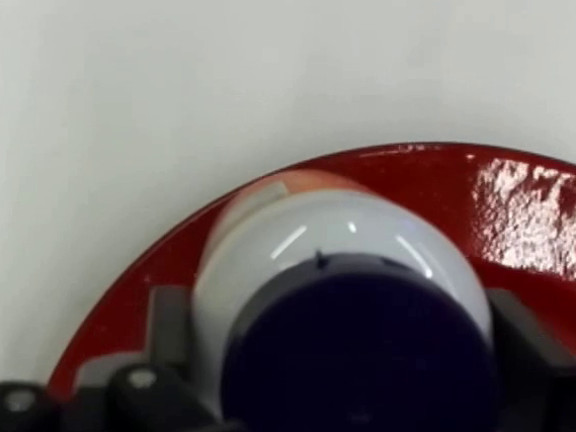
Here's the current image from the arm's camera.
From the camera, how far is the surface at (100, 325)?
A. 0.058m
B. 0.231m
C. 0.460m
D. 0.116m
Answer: B.
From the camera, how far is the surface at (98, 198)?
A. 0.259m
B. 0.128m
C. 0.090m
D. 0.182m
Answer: A.
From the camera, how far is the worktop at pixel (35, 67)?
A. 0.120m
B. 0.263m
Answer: B.
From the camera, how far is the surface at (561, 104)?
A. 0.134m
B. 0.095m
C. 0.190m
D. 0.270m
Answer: D.
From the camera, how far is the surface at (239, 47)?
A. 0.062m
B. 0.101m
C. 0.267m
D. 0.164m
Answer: C.
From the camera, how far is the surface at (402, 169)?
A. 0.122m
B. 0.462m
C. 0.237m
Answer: C.
